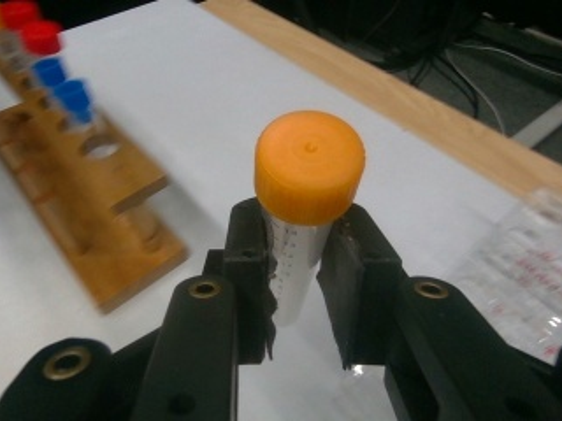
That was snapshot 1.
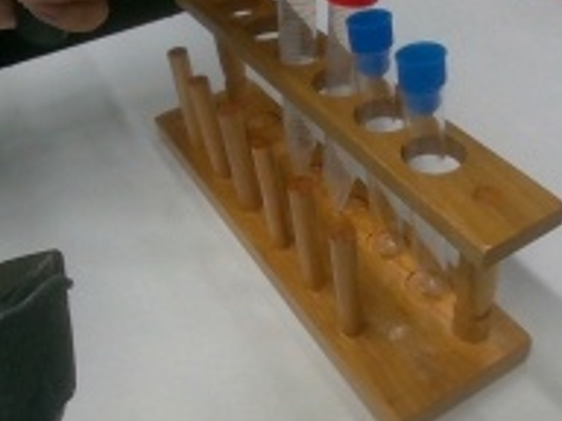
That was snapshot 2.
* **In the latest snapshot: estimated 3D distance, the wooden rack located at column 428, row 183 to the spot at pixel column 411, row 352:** 0.073 m.
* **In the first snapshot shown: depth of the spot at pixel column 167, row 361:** 0.053 m.
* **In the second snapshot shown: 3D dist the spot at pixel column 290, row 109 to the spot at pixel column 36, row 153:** 0.186 m.
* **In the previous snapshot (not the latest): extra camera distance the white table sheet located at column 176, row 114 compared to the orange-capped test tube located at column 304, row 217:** 0.312 m.
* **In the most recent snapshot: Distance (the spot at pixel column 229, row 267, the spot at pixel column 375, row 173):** 0.111 m.
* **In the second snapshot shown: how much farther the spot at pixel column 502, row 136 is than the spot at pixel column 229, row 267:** 0.050 m.
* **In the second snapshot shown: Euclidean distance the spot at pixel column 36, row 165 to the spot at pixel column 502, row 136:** 0.276 m.
